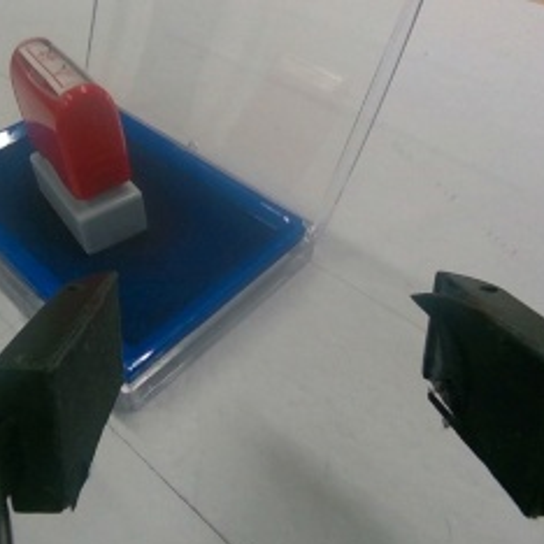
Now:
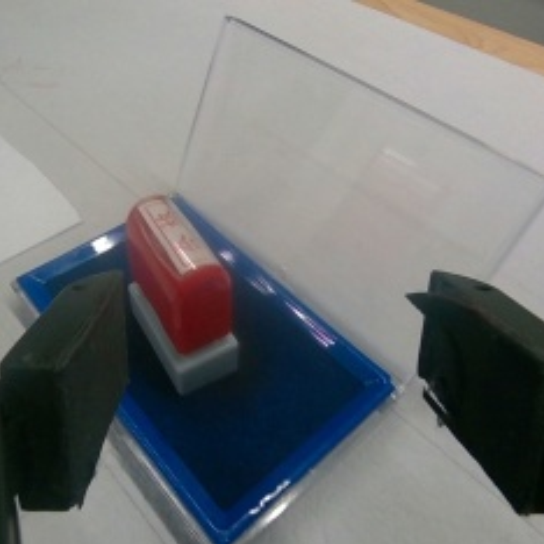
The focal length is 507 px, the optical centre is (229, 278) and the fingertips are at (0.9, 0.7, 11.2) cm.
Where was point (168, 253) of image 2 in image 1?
[49, 81]
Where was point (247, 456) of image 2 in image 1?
[156, 300]
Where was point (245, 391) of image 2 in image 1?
[153, 247]
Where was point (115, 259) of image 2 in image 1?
[20, 147]
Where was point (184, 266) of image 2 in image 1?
[63, 87]
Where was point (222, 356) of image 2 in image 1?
[124, 207]
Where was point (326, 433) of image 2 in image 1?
[236, 272]
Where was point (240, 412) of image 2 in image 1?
[149, 263]
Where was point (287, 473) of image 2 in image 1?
[196, 309]
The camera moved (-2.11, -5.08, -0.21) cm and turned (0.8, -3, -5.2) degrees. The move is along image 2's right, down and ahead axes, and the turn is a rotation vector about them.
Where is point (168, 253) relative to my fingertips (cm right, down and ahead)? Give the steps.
In image 1: (49, 81)
Lens distortion: small
With the camera's turn undone = (49, 81) rotated by (-0.8, 3, 5.2) degrees = (97, 78)
Disparity in y = 78 - 253 = -175 px
Pixels from centre = 78 - 278 = -200 px
Depth = (focal length × move down - pixels from centre × move ahead) / disparity = (507 × (-5.08) - (-200) × (-0.21)) / (-175) = (-2575.56 - 42) / (-175) = -2617.56 / (-175) = 15.0 cm
Right of the camera = (x - centre x) × depth / focal length = (168 - 229) × 15.0 / 507 = -1.8 cm
Down from the camera = (y - centre y) × depth / focal length = (253 - 278) × 15.0 / 507 = -0.7 cm
Offset = (right, down, depth) - fingertips = (-1.8, -0.7, 15.0) - (0.9, 0.7, 11.2) = (-2.7, -1.4, 3.8) cm
If I closed now, would that point be between the fingertips? no
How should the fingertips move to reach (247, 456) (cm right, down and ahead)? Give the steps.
In image 1: (156, 300)
Lens distortion: small
With the camera's turn undone = (156, 300) rotated by (-0.8, 3, 5.2) degrees = (181, 301)
Disparity in y = 301 - 456 = -155 px
Pixels from centre = 301 - 278 = 23 px
Depth = (focal length × move down - pixels from centre × move ahead) / disparity = (507 × (-5.08) - 23 × (-0.21)) / (-155) = (-2575.56 - (-4.83)) / (-155) = -2570.73 / (-155) = 16.6 cm
Right of the camera = (x - centre x) × depth / focal length = (247 - 229) × 16.6 / 507 = 0.6 cm
Down from the camera = (y - centre y) × depth / focal length = (456 - 278) × 16.6 / 507 = 5.8 cm
Offset = (right, down, depth) - fingertips = (0.6, 5.8, 16.6) - (0.9, 0.7, 11.2) = (-0.3, 5.1, 5.4) cm
If I closed now, would that point be between the fingertips? no
